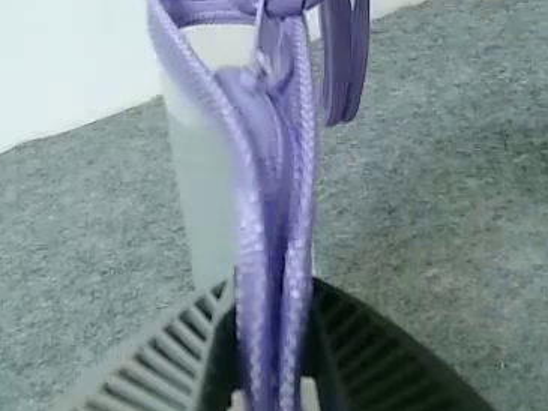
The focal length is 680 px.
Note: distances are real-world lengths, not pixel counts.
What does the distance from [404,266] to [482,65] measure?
182 millimetres

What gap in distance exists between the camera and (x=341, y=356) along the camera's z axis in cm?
10.5

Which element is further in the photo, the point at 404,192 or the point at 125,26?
the point at 125,26

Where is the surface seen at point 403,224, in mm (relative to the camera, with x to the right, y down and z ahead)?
(71, 10, 370)

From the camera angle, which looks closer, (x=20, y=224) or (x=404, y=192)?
(x=404, y=192)

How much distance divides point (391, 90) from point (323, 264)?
0.513 ft

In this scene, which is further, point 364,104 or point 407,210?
point 364,104

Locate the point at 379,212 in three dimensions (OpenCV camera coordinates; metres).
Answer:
(0.059, 0.004, 0.380)

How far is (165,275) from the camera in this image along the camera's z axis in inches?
15.14

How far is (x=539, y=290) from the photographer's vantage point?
12.60 inches

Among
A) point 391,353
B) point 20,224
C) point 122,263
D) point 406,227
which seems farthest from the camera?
point 20,224

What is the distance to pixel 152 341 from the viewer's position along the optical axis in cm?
10.3

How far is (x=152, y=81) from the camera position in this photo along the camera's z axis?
513 millimetres

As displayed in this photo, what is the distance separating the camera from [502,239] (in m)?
0.35

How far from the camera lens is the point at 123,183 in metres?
0.45

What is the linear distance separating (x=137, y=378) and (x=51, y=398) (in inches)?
10.73

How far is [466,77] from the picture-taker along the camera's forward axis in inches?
17.71

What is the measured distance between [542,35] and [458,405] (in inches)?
17.14

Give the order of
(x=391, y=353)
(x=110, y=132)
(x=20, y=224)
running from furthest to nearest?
(x=110, y=132) → (x=20, y=224) → (x=391, y=353)

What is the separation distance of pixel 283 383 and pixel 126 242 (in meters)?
0.31

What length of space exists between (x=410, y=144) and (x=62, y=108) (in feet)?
0.85

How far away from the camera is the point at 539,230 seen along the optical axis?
0.34 m

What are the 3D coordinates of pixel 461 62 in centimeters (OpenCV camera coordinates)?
(13.1, -10.0, 46.4)
